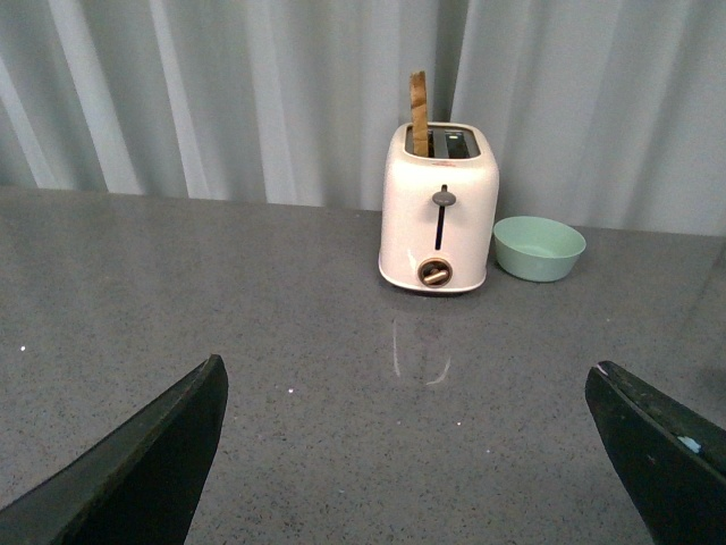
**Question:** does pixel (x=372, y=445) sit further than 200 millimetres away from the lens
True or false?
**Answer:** true

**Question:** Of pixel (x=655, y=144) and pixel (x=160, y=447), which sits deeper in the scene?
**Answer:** pixel (x=655, y=144)

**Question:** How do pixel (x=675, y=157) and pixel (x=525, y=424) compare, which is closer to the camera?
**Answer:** pixel (x=525, y=424)

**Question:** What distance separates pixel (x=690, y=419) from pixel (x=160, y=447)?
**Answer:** 90 millimetres

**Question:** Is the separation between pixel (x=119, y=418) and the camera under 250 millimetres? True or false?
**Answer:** false

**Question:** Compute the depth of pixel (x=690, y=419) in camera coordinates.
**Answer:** 78 millimetres

